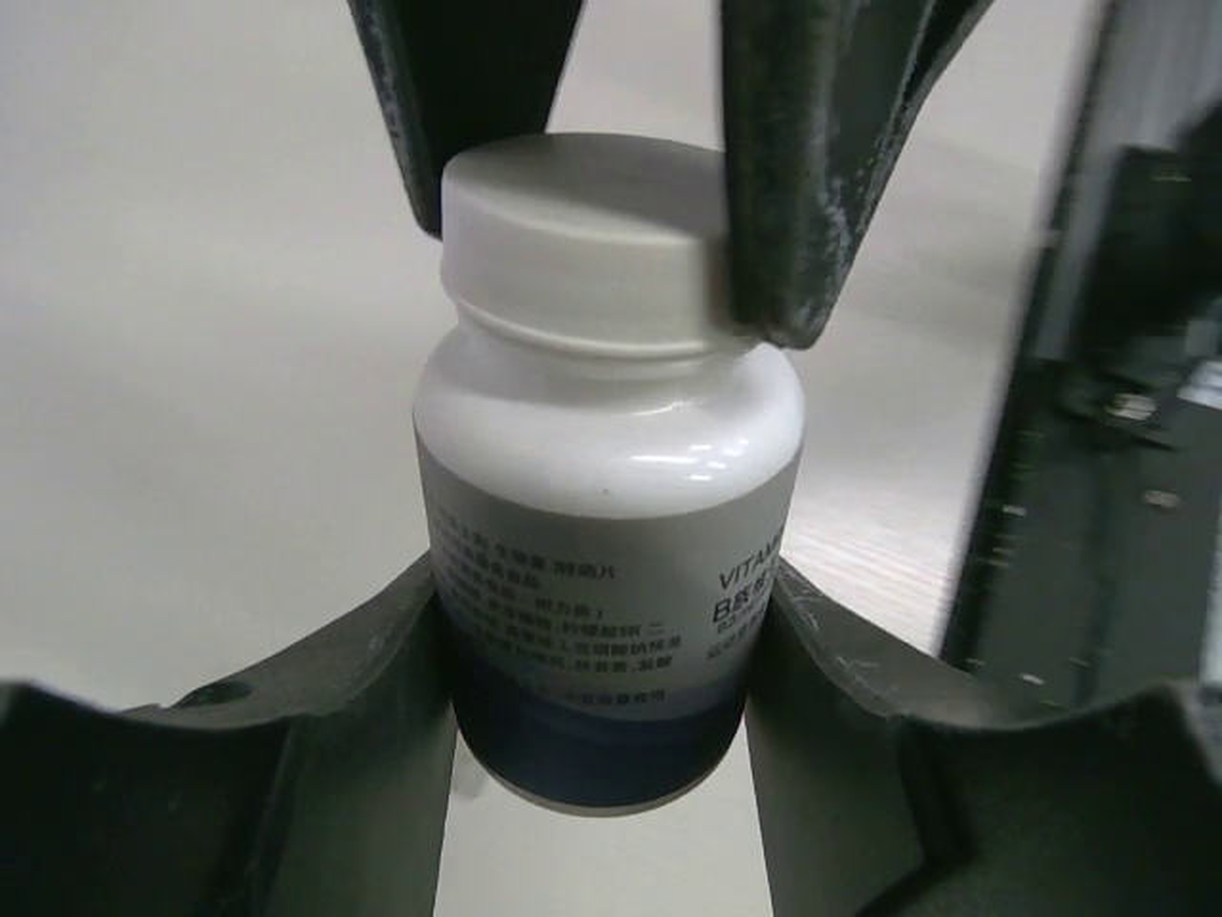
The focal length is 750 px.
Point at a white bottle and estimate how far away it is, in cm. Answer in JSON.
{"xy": [608, 516], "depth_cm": 8.2}
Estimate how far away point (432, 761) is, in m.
0.113
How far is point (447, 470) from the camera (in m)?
0.089
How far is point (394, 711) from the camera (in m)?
0.095
